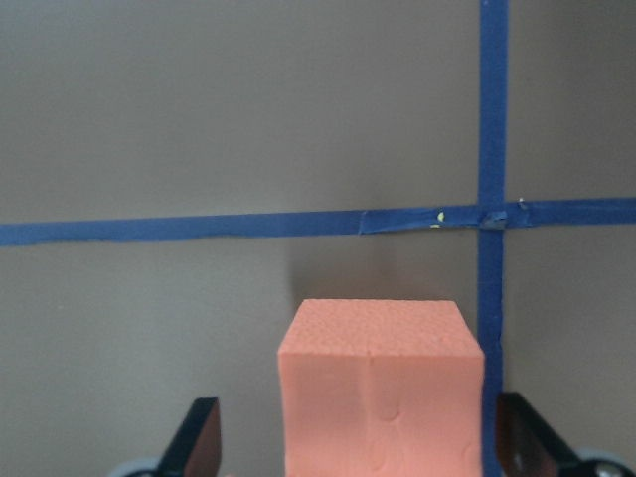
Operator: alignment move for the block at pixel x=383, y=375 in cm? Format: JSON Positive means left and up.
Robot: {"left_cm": -0.6, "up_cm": 2.2}
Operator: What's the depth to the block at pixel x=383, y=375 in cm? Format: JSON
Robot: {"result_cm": 13.2}
